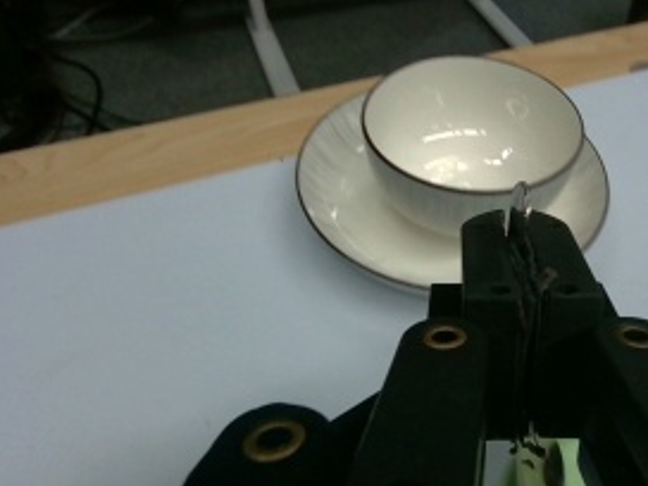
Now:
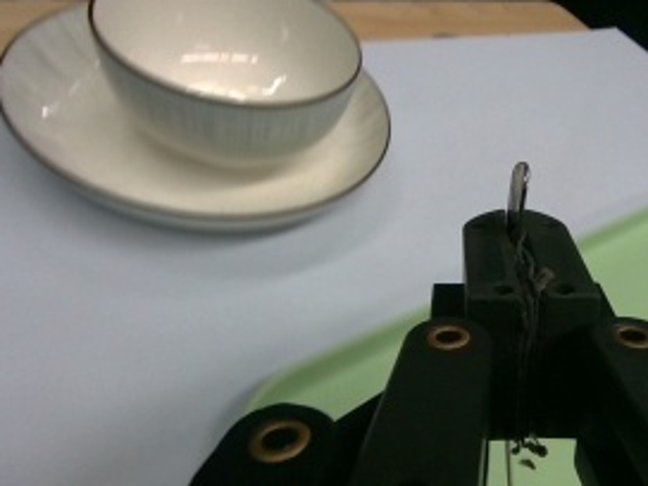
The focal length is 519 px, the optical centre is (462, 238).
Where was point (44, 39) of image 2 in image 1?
[322, 138]
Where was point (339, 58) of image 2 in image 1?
[564, 130]
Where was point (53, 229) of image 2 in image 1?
[339, 299]
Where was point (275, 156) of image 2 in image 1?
hidden
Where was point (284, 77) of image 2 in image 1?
[508, 146]
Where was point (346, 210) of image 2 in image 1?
hidden
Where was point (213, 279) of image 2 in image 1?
hidden
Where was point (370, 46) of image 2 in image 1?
[573, 92]
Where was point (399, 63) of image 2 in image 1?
[603, 105]
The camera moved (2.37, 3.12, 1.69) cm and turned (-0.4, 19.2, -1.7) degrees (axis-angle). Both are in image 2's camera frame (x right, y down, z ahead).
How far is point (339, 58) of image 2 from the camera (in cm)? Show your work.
Same point in image 1: (564, 130)
Lens distortion: small
With the camera's turn undone = (564, 130) rotated by (0.4, -19.2, 1.7) degrees = (392, 128)
Disparity in y = 128 − 58 = 70 px
Pixels from centre = 128 − 238 = -110 px
Depth = (focal length × move down − pixels from centre × move ahead) / disparity = (519 × 3.12 − (-110) × 1.69) / 70 = (1619.28 − (-185.9)) / 70 = 1805.18 / 70 = 25.8 cm
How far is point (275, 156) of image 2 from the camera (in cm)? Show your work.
Same point in image 1: hidden, so can't triangulate
Estimated depth ≈ 24.1 cm
